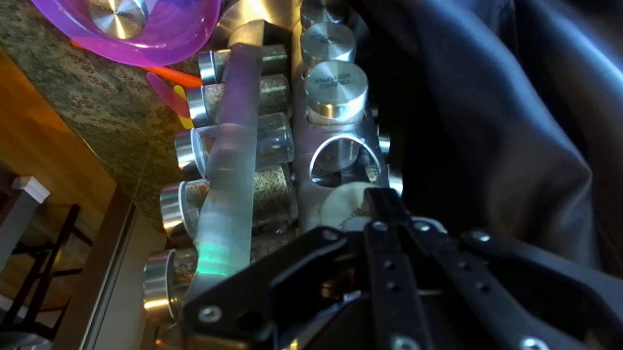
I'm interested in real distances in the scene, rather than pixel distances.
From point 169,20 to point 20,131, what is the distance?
169.6 cm

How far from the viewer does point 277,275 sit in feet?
0.328

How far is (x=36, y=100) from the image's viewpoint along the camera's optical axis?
149.4 centimetres

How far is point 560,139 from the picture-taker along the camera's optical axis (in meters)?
0.241

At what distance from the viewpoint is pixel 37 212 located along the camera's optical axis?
2.056 meters

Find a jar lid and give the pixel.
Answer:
(343, 206)

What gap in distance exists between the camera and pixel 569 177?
0.800 ft

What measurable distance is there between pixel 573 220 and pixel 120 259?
0.754 meters

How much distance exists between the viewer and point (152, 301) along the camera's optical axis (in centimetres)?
18.5

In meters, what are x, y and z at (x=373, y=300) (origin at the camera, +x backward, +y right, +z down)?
(-0.084, 0.014, 0.029)

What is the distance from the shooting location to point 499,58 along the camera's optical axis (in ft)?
0.797

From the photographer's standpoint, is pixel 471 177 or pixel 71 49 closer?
pixel 471 177

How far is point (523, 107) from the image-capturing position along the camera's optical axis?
24.3 centimetres

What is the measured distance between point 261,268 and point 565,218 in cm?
23.0

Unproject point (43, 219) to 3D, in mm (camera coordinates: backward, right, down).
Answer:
(-2107, -1599, 258)

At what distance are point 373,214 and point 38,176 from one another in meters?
2.227

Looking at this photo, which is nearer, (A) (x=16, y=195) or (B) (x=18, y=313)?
(A) (x=16, y=195)

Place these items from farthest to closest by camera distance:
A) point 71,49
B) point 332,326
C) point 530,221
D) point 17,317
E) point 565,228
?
point 17,317
point 71,49
point 530,221
point 565,228
point 332,326
